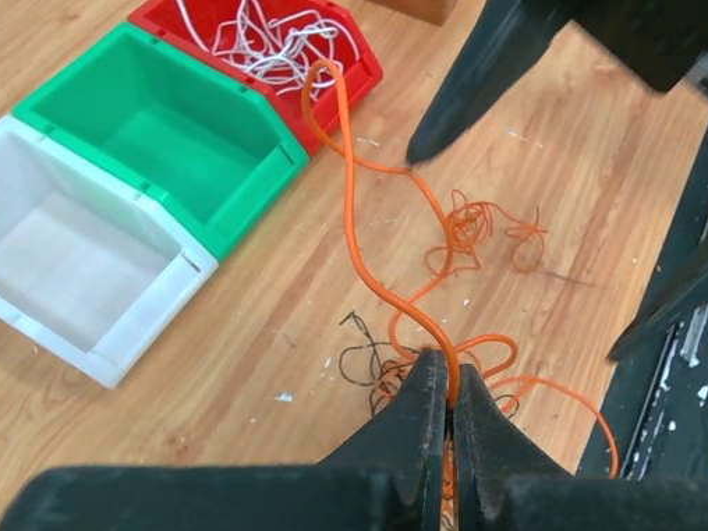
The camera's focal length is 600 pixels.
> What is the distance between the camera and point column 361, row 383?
about 0.470 metres
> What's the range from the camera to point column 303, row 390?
about 0.474 metres
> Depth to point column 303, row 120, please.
about 0.534 metres
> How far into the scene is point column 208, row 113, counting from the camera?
about 0.557 metres
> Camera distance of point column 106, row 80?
about 0.545 metres
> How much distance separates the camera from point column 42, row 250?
about 0.532 metres
